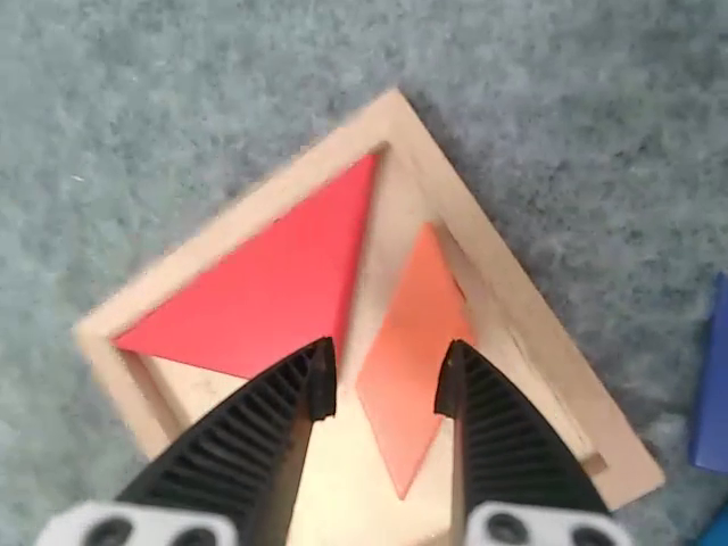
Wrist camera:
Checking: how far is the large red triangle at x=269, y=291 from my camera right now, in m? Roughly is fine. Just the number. 0.15
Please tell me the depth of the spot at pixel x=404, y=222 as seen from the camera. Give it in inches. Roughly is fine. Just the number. 6
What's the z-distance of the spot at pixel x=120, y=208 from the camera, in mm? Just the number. 168
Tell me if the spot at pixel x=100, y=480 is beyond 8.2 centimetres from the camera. Yes
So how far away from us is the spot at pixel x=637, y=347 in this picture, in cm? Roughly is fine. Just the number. 13
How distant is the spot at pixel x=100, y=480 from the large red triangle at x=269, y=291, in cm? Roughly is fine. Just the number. 10
